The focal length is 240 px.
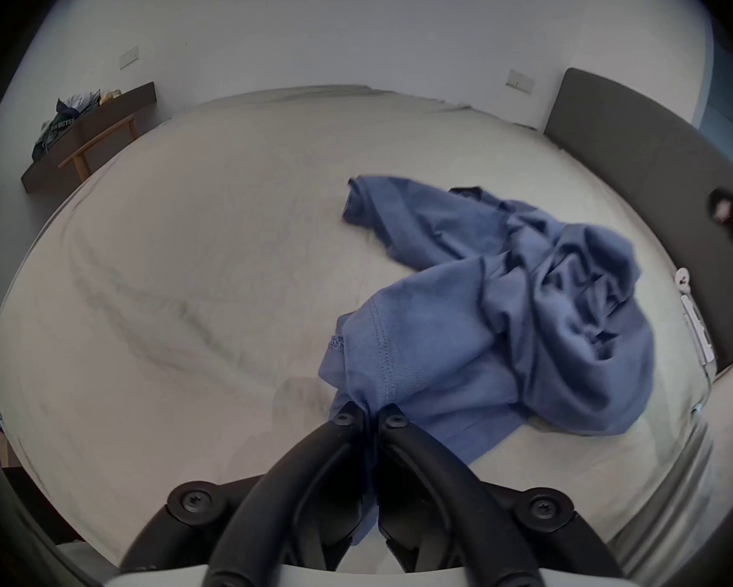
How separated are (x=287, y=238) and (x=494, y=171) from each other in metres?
0.409

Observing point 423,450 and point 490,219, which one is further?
point 490,219

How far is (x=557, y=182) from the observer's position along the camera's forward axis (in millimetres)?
452

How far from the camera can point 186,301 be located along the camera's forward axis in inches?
6.82

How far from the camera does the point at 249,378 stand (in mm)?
145

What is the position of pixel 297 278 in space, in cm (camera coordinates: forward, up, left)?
(19.8, 1.2, 5.8)

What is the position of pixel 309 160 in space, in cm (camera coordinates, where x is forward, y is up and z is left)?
(33.7, 20.4, 9.0)

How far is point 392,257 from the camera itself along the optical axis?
0.714 ft

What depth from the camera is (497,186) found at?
13.80 inches

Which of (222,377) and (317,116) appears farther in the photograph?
(317,116)

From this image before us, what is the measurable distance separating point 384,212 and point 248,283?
0.137m

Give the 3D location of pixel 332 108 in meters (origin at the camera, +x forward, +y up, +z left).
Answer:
(0.592, 0.554, 0.107)

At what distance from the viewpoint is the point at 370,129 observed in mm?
461

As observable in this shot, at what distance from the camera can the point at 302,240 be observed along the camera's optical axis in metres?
0.226

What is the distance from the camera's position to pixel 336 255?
0.713 feet

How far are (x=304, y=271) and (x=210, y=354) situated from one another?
0.102 meters

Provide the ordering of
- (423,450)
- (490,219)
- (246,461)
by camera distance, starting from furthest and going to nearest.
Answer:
(490,219)
(246,461)
(423,450)

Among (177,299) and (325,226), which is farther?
(325,226)

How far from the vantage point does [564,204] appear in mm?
371

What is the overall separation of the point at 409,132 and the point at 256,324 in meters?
0.528

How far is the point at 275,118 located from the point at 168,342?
0.618 metres

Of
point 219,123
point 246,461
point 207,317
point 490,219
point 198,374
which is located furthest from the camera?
point 219,123

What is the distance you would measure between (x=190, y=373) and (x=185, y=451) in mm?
55
